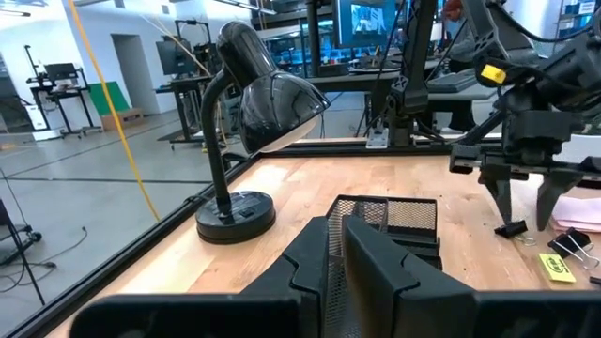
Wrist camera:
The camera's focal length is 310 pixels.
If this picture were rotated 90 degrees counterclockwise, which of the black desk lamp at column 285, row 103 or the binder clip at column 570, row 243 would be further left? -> The black desk lamp.
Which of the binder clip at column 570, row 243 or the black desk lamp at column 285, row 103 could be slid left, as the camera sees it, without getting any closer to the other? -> The black desk lamp.
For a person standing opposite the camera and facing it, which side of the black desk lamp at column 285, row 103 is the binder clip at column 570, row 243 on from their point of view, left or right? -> Left.
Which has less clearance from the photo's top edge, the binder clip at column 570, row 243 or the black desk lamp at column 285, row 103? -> The black desk lamp.
